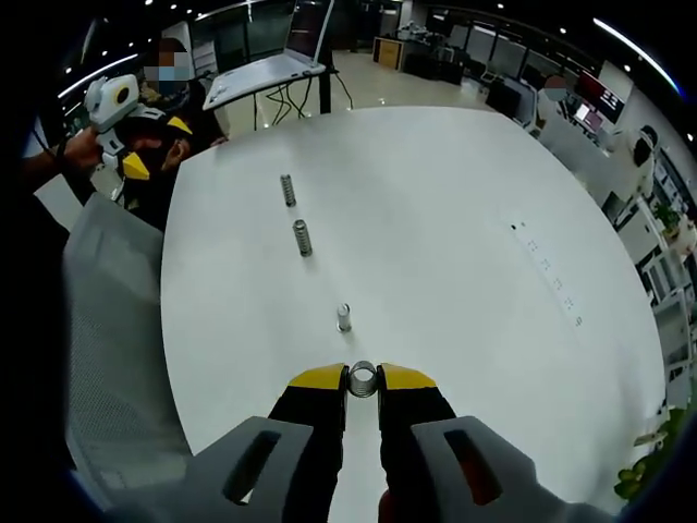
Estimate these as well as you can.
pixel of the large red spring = Large red spring not found.
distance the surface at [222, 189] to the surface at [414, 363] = 414 millimeters.
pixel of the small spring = [362, 377]
